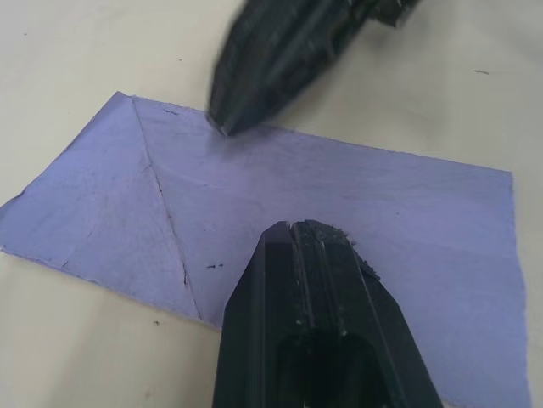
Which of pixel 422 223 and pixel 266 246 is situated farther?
pixel 422 223

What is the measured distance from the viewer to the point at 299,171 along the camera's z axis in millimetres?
114

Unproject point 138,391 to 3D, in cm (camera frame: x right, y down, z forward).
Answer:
(-3.4, 4.8, 8.4)

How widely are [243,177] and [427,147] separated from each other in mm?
66

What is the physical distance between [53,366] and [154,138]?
0.249 ft

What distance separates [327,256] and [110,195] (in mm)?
74

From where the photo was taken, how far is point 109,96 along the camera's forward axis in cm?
13.9

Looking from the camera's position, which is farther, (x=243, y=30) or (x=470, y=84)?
(x=470, y=84)

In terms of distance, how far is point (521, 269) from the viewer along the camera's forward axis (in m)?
0.09

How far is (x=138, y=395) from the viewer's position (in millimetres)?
83

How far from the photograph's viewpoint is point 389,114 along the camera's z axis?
0.13 m

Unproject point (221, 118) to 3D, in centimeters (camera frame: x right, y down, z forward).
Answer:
(-1.6, -2.7, 10.6)

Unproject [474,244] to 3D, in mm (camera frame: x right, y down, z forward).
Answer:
(61, 12, 99)

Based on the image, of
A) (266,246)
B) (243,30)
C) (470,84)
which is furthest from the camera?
(470,84)

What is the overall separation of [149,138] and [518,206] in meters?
0.12

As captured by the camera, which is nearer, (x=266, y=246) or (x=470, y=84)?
(x=266, y=246)

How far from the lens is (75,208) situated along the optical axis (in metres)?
0.10

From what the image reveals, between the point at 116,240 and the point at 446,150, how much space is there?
4.44 inches

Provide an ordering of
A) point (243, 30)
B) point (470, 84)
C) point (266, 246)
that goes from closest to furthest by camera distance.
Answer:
point (266, 246) → point (243, 30) → point (470, 84)

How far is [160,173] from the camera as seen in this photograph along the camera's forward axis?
0.11 metres

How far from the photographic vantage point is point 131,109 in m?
0.13

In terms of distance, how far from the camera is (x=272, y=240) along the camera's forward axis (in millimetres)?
74

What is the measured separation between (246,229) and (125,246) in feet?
0.12
